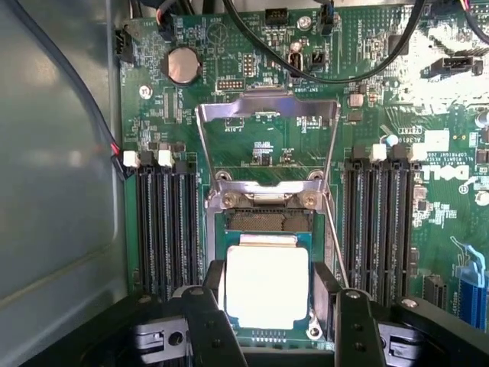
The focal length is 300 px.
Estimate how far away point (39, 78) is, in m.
0.124
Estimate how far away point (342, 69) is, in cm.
17.1
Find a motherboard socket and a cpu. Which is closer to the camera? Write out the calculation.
Motherboard socket: pixel (267, 221), depth ≈ 17.7 cm
Cpu: pixel (267, 289), depth ≈ 14.0 cm
Comparison: 14.0 < 17.7
Closer to the camera: cpu
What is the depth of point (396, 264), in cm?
17.5
